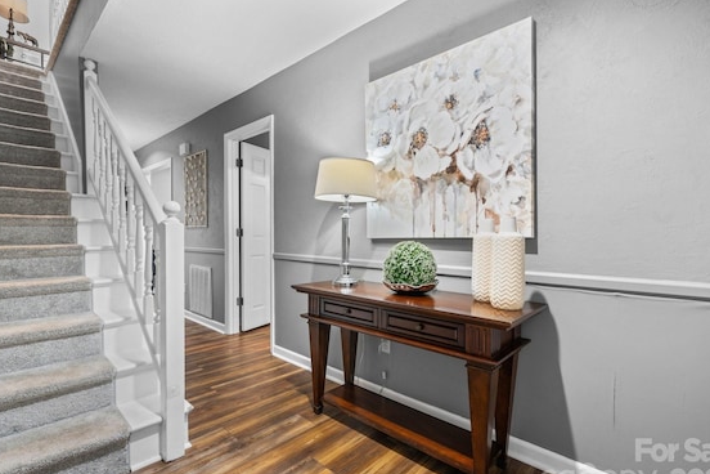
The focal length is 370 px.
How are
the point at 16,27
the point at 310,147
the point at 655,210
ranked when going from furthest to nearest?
the point at 16,27
the point at 310,147
the point at 655,210

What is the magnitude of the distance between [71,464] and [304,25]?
254 cm

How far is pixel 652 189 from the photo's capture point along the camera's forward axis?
1353 mm

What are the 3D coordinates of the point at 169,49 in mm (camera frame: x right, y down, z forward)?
(-1337, -1345, 2661)

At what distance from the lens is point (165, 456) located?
1642 mm

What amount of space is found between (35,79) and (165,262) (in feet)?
10.8

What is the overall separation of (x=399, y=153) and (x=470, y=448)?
4.95 ft

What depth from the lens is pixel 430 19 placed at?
79.5 inches

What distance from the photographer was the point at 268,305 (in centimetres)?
405

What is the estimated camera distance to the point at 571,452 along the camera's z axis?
5.09 ft

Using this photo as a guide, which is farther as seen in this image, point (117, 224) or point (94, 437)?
point (117, 224)

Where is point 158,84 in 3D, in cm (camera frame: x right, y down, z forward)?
(-172, -134, 324)

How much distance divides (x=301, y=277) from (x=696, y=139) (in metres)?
2.37

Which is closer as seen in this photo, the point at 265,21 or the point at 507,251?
the point at 507,251

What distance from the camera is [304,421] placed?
2.04 m

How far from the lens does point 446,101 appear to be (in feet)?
6.26

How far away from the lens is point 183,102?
3644 millimetres

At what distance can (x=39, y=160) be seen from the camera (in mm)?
2748

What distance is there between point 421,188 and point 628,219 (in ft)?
3.09

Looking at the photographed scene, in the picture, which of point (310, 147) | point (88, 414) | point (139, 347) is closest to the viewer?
point (88, 414)

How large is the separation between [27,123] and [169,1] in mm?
1863

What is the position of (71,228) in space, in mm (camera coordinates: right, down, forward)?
(-1738, -50, 2262)

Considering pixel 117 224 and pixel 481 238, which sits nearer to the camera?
pixel 481 238
